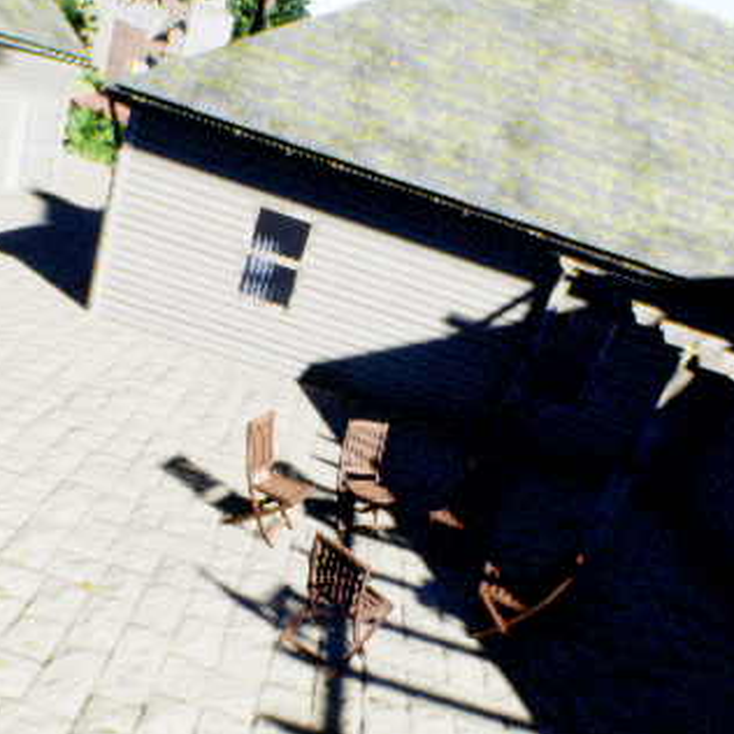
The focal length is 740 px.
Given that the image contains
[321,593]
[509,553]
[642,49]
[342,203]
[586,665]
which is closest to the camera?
[321,593]

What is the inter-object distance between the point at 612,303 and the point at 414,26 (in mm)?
7030

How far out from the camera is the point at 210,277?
11871 mm

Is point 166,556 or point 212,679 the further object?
point 166,556

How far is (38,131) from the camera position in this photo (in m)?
19.4

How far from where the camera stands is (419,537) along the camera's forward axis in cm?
849

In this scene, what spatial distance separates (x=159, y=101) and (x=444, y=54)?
488 centimetres

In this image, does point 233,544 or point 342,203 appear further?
point 342,203

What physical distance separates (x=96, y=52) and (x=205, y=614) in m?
57.7

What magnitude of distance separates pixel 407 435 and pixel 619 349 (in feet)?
11.9

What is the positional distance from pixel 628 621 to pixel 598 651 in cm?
101

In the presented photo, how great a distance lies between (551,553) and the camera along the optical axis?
30.5 feet

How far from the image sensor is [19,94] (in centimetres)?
1793

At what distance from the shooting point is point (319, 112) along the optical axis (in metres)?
11.6

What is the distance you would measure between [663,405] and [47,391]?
685 centimetres

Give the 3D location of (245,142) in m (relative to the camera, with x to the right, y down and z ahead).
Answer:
(-1.78, -3.12, 10.94)

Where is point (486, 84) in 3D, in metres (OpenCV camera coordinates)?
(1.88, -4.48, 12.88)

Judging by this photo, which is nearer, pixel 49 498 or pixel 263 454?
pixel 49 498

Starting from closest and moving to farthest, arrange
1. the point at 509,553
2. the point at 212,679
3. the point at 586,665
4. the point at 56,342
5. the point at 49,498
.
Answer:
the point at 212,679
the point at 49,498
the point at 586,665
the point at 509,553
the point at 56,342

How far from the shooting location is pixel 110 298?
1197 cm

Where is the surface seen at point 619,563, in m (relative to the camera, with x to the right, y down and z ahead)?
(3.26, 2.61, 9.72)

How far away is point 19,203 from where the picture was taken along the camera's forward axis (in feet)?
58.9

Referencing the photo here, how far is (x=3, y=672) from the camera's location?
459 centimetres
